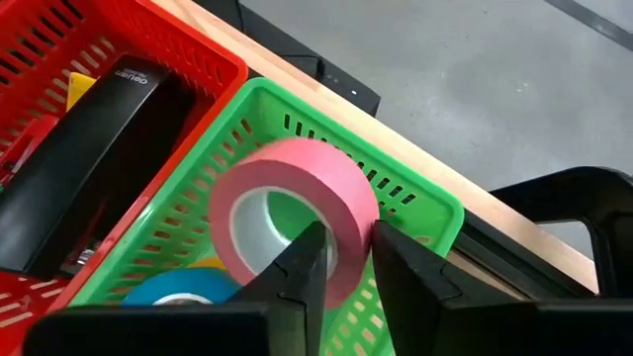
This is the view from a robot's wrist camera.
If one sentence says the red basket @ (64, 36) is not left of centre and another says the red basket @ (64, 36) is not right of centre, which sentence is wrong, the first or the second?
The first.

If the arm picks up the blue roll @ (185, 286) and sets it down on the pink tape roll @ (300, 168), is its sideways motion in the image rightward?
Yes.

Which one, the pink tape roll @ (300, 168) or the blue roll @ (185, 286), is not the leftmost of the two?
The pink tape roll.

